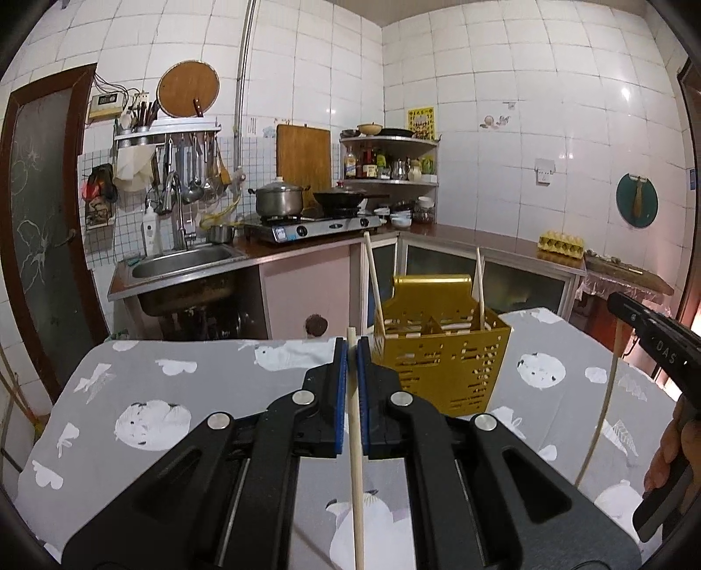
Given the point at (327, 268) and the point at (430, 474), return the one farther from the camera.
the point at (327, 268)

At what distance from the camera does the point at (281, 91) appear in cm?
141.9 centimeters

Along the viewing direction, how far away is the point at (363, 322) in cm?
159.8 centimeters

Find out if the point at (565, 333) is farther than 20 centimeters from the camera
yes

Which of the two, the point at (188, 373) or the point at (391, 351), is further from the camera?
the point at (188, 373)

